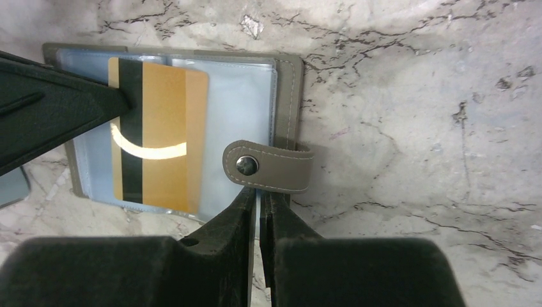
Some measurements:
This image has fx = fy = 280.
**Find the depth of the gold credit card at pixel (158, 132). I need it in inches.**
6.1 inches.

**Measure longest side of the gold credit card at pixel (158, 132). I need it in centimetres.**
Roughly 8.3 centimetres at its longest.

